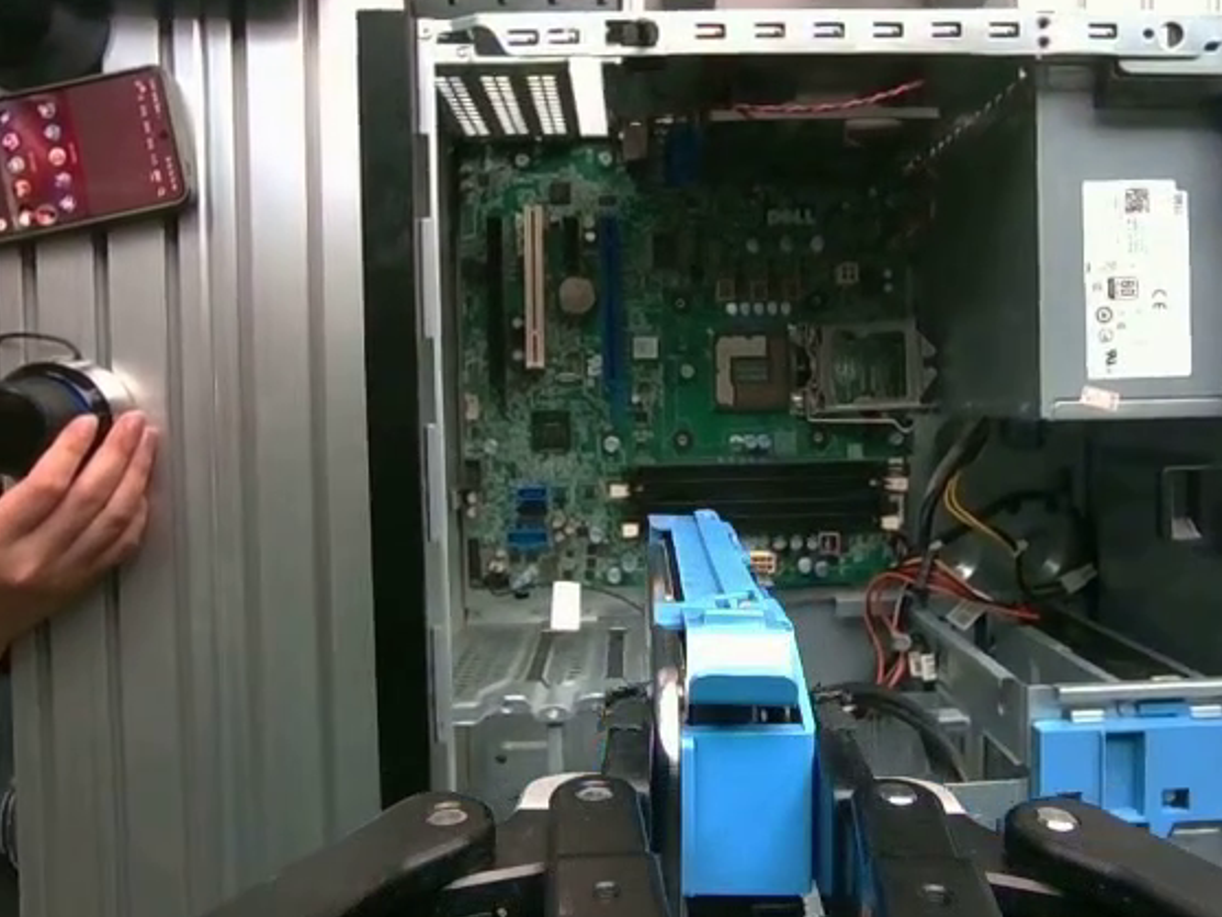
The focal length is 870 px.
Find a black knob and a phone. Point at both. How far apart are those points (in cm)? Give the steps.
Black knob: pixel (16, 417), depth ≈ 43.8 cm
Phone: pixel (71, 154), depth ≈ 47.3 cm
Gap across the image ≈ 14.5 cm
Depth gap = 47.3 - 43.8 = 3.5 cm
Total distance = √(gap across the image² + depth gap²) = √(14.5² + 3.5²) = 14.9 cm
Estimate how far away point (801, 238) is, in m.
0.479
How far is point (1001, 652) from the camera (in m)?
0.471
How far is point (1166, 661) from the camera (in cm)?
38.4
